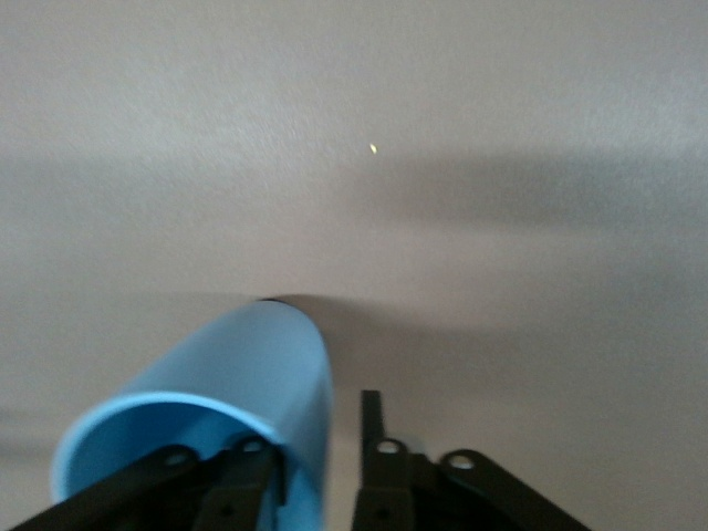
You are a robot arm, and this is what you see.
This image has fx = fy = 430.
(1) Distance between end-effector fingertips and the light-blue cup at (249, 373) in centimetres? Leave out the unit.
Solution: 5.1
